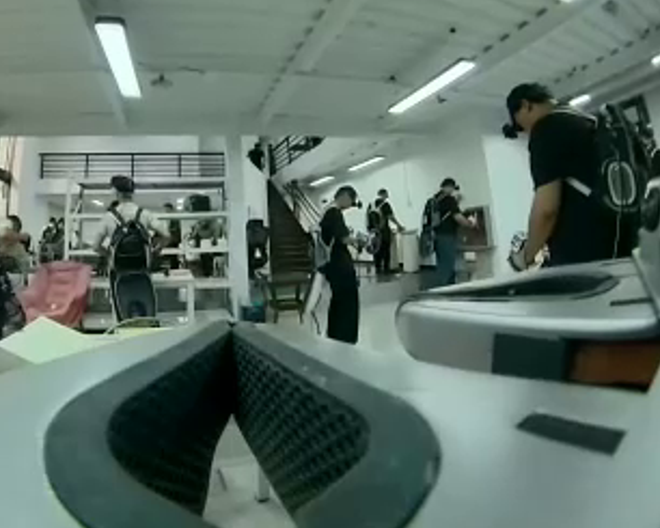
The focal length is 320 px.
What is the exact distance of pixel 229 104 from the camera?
11.924ft

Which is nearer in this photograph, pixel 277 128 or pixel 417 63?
pixel 417 63

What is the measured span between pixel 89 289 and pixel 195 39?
269.3cm

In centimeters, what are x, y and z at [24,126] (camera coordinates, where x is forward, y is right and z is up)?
(270.9, -384.1, 158.6)

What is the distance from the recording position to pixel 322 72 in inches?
120.16

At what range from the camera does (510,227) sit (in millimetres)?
5129

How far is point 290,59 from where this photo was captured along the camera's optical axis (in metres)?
2.72

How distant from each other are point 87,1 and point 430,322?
8.113ft

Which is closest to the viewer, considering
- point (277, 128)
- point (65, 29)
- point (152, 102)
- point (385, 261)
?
point (65, 29)

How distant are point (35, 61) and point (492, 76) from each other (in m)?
5.25

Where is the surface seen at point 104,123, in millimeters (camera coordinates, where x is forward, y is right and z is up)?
(3233, -2845, 1714)

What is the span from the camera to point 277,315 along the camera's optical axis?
3574mm

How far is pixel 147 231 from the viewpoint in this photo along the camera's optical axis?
7.464 feet

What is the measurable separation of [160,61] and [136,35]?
0.47 meters

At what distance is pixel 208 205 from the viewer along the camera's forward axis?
12.115 ft

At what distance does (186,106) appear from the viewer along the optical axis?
136.05 inches

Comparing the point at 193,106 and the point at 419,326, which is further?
the point at 193,106

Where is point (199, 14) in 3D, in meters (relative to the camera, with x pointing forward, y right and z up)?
(1.786, -0.867, 1.815)

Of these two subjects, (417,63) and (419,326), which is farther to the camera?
(417,63)

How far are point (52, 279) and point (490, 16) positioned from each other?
16.436 feet

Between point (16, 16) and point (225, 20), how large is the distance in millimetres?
1662

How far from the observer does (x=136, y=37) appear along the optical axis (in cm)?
186.5

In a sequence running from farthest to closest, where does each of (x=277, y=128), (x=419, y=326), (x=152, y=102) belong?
(x=277, y=128) → (x=152, y=102) → (x=419, y=326)
